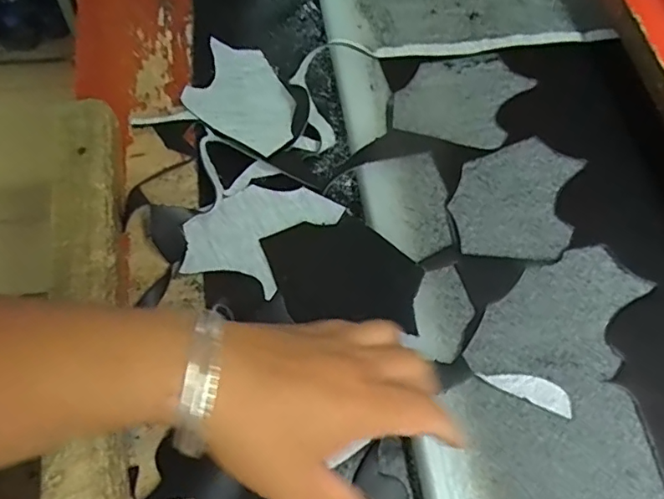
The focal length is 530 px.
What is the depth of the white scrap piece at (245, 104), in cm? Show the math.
Opposite edges: (187, 86), (289, 141)
Actual size ≈ 10.8 cm
Size in pixels = √((289 − 187)² + (141 − 86)²) = 116 px
Depth = focal length × actual size ÷ size in pixels = 530 × 10.8 ÷ 116 = 49.3 cm
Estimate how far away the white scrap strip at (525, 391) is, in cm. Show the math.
Opposite edges: (475, 373), (572, 415)
Actual size ≈ 7.4 cm
Size in pixels = √((572 − 475)² + (415 − 373)²) = 106 px
Depth = focal length × actual size ÷ size in pixels = 530 × 7.4 ÷ 106 = 37.0 cm
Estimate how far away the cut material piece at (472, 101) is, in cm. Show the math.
Opposite edges: (398, 90), (528, 90)
Actual size ≈ 11.8 cm
Size in pixels = 528 − 398 = 130 px
Depth = focal length × actual size ÷ size in pixels = 530 × 11.8 ÷ 130 = 48.1 cm
